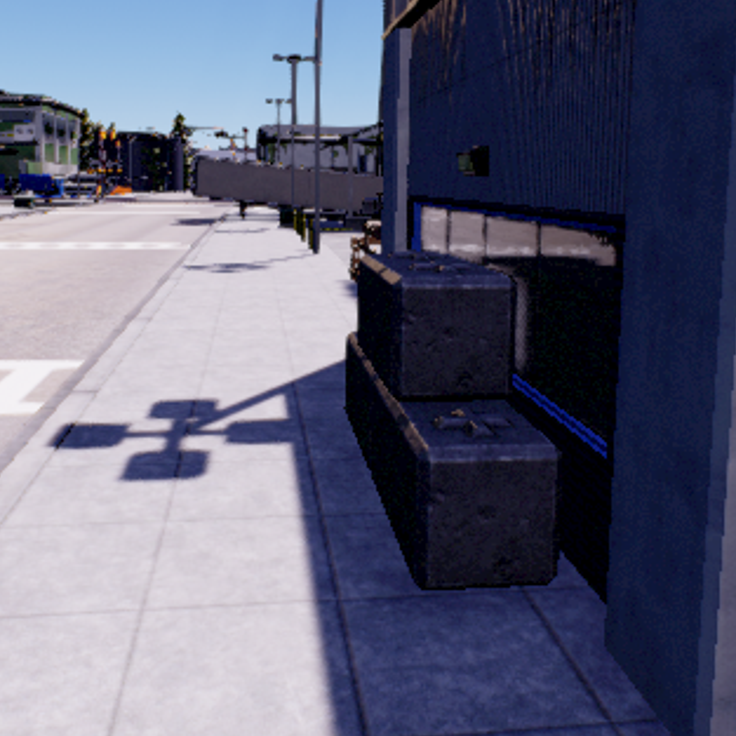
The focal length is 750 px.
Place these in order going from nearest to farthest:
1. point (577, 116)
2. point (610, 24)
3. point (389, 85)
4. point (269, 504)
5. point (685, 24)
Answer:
point (685, 24) → point (610, 24) → point (577, 116) → point (269, 504) → point (389, 85)

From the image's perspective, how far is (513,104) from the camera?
6.39 metres

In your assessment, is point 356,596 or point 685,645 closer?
point 685,645

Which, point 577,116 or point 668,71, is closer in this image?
point 668,71

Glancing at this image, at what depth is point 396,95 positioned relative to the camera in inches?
417

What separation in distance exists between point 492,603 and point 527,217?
3.05 meters

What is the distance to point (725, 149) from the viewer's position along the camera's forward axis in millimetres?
3260

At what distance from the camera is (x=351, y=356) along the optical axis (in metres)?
8.28

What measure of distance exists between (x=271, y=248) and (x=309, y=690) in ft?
87.2

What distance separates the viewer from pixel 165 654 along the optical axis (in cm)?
458

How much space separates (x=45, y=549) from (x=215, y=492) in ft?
4.88

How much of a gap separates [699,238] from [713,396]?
723 mm

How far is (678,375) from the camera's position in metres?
3.78

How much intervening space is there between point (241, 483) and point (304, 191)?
46.0 metres

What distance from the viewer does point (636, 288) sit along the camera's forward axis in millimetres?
4119

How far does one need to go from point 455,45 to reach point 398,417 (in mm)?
4689

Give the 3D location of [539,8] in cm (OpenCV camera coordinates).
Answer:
(138, -289, 571)

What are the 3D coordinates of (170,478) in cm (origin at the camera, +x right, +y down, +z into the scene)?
(-181, 95, 703)

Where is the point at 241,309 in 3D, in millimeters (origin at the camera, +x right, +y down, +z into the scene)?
(-2697, -1317, 15787)

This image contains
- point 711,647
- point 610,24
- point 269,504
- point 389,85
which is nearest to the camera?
point 711,647

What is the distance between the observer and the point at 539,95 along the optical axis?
5808 mm

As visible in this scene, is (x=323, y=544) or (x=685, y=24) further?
(x=323, y=544)

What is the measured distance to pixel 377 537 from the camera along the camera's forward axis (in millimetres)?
6042
